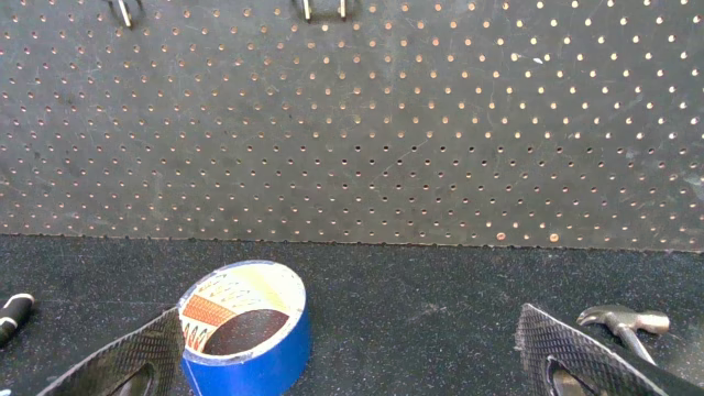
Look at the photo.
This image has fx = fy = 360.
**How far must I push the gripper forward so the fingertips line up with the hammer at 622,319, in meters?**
Around 0.121m forward.

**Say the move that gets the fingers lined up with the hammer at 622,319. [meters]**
Go 0.198m to the right and 0.128m down.

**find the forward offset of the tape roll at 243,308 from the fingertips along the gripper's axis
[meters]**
About 0.145m along the axis.

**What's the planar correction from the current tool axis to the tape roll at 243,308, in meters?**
You'd move 0.091m to the left and 0.145m down.

